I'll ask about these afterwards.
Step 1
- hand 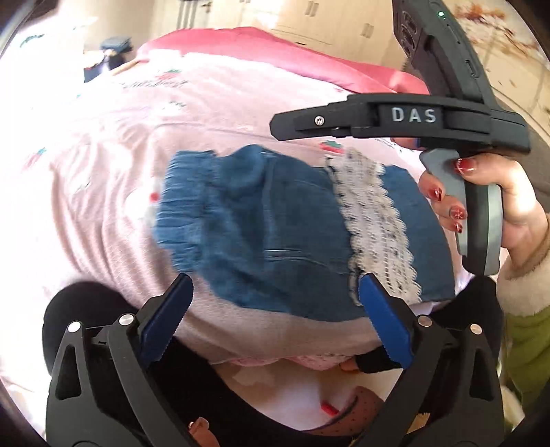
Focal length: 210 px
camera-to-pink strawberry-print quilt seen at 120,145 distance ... 21 centimetres
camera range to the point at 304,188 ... 21 centimetres
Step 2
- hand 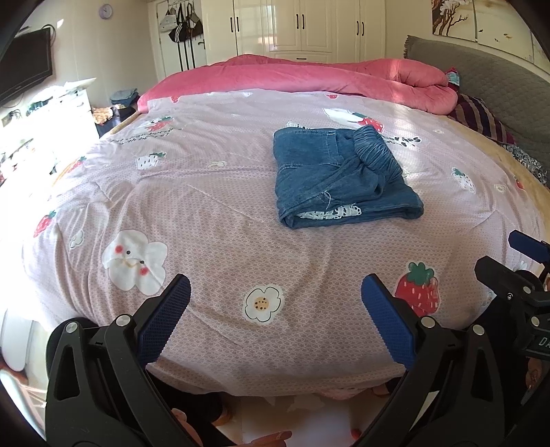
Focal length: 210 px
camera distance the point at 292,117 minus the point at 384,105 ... -11 centimetres
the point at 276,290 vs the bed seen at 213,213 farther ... the bed seen at 213,213
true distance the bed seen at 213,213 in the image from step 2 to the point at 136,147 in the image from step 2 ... 36 centimetres
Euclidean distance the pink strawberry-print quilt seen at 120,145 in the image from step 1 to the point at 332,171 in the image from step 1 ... 28 centimetres
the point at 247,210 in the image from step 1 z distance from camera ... 17 centimetres
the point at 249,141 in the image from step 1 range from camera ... 28 centimetres
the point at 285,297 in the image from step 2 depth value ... 17 centimetres
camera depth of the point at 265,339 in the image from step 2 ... 15 centimetres
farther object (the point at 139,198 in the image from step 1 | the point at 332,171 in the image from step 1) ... the point at 332,171 in the image from step 1
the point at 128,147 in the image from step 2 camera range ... 42 centimetres
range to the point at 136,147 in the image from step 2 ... 41 centimetres
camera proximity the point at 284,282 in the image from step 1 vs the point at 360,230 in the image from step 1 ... the point at 284,282 in the image from step 1
